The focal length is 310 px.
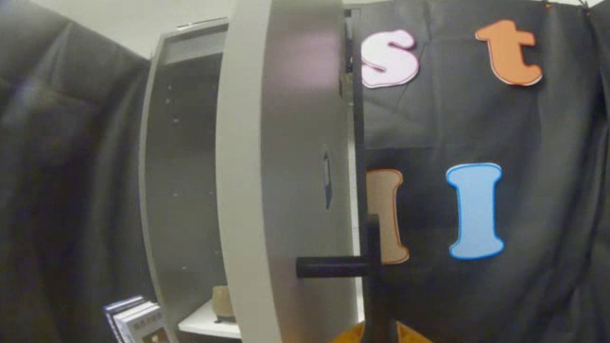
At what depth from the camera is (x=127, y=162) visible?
1.094m

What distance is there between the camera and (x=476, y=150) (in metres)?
0.767

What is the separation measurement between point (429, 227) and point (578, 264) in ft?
1.709

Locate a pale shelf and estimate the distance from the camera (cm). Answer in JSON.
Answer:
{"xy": [204, 321], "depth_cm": 50.4}

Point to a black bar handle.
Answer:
(373, 265)

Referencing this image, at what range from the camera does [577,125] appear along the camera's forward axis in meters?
0.635

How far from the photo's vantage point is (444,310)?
77.0 centimetres

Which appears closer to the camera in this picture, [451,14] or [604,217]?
[604,217]

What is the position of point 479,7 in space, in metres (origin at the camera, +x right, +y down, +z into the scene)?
(0.518, -0.657, 0.774)

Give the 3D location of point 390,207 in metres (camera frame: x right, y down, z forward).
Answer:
(0.237, 0.115, 0.841)

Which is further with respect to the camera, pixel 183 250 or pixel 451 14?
pixel 451 14

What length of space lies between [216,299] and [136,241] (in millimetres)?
752

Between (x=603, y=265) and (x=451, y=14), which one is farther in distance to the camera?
(x=451, y=14)

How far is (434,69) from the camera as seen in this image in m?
0.817

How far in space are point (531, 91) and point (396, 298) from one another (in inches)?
33.02

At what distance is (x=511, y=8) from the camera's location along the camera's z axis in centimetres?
73.4

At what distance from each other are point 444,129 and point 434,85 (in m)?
0.158

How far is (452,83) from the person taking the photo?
0.796 m

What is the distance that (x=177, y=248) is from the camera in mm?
554

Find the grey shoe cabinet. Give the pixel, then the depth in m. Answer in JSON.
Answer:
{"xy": [181, 161], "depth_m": 0.605}
